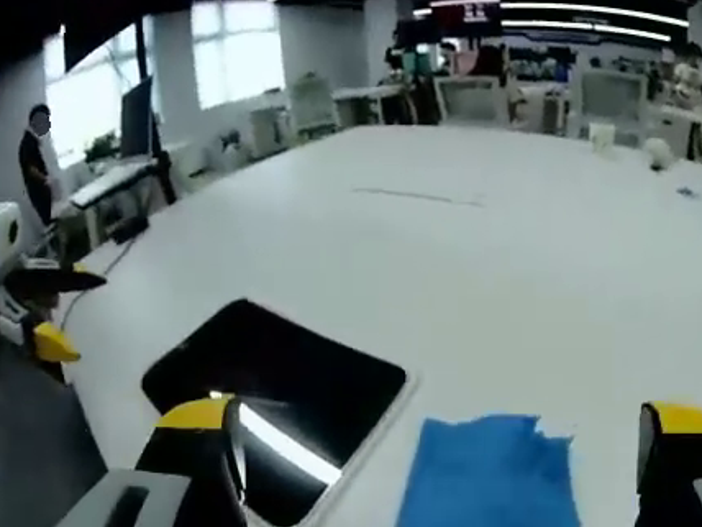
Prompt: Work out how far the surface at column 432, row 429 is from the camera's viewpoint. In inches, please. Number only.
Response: 7.8

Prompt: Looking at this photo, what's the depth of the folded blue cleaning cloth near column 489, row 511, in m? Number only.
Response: 0.137

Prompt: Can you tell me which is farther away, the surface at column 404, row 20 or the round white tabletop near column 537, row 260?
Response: surface at column 404, row 20

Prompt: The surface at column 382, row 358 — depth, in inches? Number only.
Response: 10.8

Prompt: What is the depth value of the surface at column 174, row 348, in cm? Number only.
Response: 32.3

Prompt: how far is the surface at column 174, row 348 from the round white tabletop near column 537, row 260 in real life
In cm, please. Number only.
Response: 41.1

